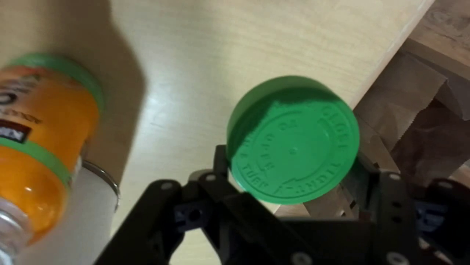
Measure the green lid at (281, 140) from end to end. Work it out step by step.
Real size ≈ 6.8 cm
Edges: (227, 140), (359, 140)
Size in pixels = 359 − 227 = 132 px
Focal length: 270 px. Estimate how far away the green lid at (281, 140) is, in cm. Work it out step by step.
Depth = focal length × real size ÷ size in pixels = 270 × 6.8 ÷ 132 = 13.9 cm
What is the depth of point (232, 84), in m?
0.313
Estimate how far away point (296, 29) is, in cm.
29.0
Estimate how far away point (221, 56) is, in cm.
29.1
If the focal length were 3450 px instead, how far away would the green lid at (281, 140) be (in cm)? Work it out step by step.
Depth = focal length × real size ÷ size in pixels = 3450 × 6.8 ÷ 132 = 177.7 cm
